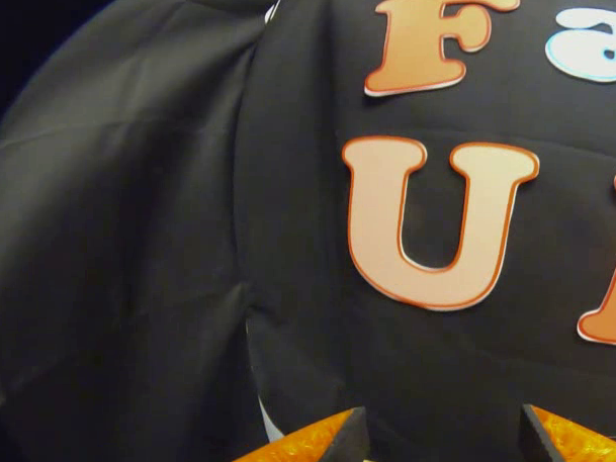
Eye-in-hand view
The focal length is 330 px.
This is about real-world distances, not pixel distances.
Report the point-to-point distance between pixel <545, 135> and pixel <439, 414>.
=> 630 mm.
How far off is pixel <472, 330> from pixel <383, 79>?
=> 551 mm.
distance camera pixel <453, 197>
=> 475 mm.
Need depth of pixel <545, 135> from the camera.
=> 372 mm.
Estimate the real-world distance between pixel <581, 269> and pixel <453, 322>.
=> 241 mm.
